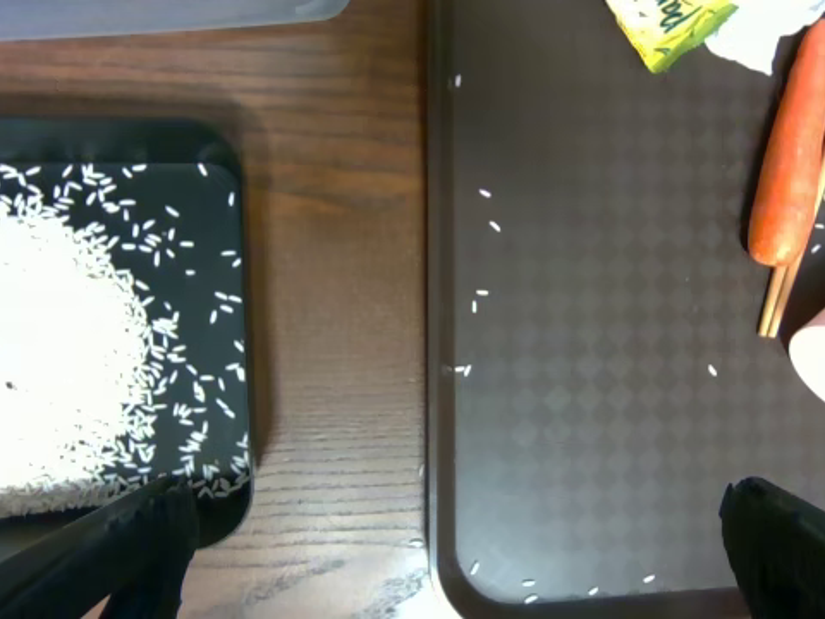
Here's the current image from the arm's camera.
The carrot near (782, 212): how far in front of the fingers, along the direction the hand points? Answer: Roughly 21.2 cm.
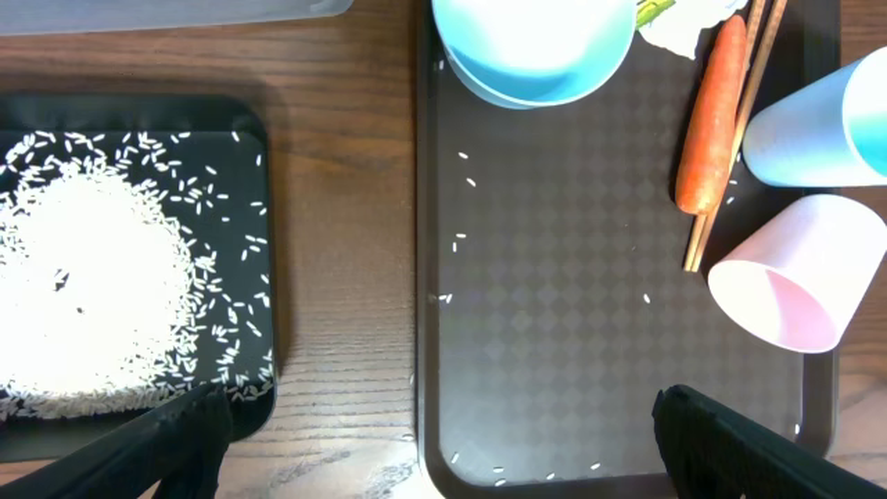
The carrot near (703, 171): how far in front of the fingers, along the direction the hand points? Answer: Roughly 21.2 cm.
